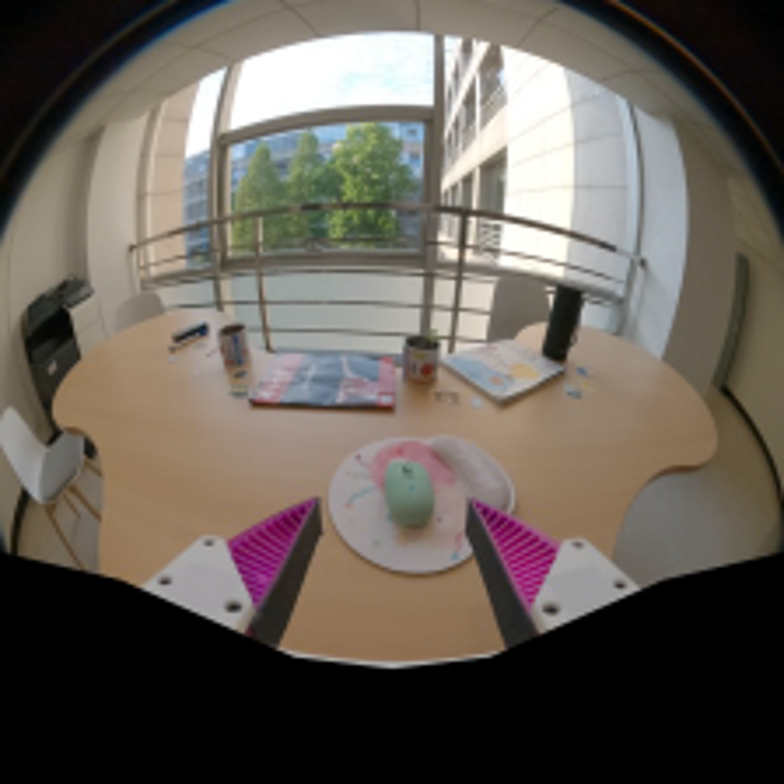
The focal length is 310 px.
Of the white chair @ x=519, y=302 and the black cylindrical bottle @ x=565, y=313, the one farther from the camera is the white chair.
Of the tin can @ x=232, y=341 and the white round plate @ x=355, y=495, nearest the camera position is the white round plate.
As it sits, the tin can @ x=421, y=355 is 8 cm tall.
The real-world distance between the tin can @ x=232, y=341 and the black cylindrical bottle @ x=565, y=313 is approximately 82 cm.
